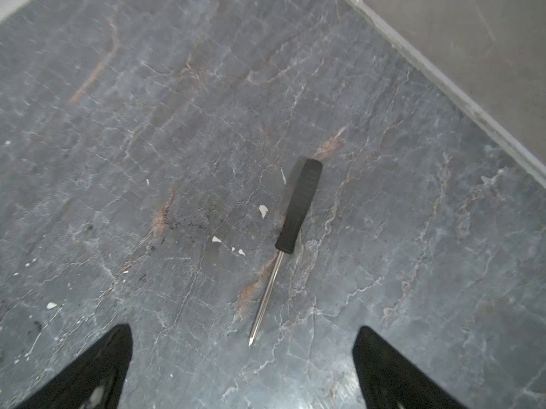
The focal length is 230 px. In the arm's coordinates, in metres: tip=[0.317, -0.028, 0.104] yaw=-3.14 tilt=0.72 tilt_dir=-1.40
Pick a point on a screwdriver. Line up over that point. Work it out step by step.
Screwdriver: at (310, 175)
Where the gripper would land: (258, 299)
Offset right in the picture ≈ 0.045 m
Offset up in the picture ≈ 0.093 m
Picture right, in the arm's axes = (cos(yaw), sin(yaw)) = (cos(-3.14), sin(-3.14)) = (-1.000, -0.002)
Picture up, in the arm's axes = (-sin(yaw), cos(yaw)) = (0.002, -1.000)
Move = offset right × picture right + offset up × picture up = 0.045 × (-1.000, -0.002) + 0.093 × (0.002, -1.000) = (-0.045, -0.093) m
Goal = tip + move = (0.317, -0.028) + (-0.045, -0.093) = (0.272, -0.121) m
Length of the move = √((-0.045)² + (-0.093)²) = 0.103 m
Lined up before the move (within 0.02 m)? 0.103 ≥ 0.02, so no
